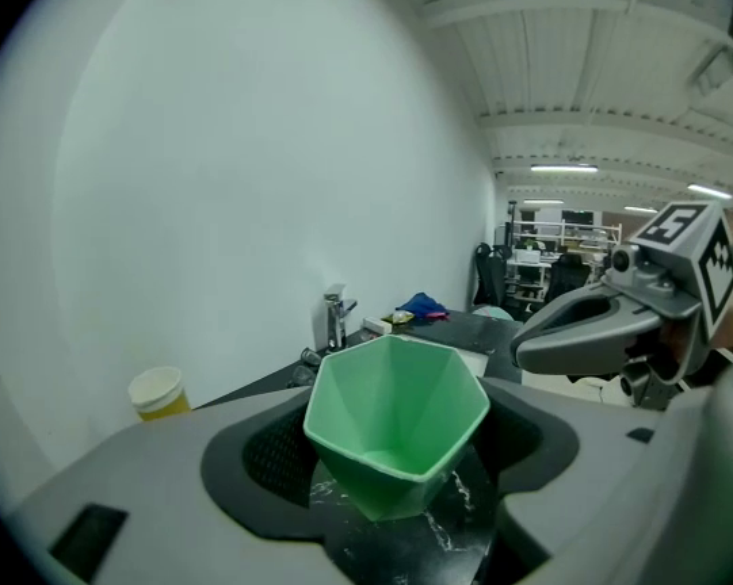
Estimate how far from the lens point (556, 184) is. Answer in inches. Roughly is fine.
129 inches
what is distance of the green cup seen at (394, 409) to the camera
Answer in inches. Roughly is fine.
4 inches
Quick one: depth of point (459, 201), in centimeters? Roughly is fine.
153 centimeters
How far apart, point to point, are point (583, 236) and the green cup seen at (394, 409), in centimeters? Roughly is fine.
648 centimeters
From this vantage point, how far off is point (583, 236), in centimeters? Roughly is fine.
337 centimeters
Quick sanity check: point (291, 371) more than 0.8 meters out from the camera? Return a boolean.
false
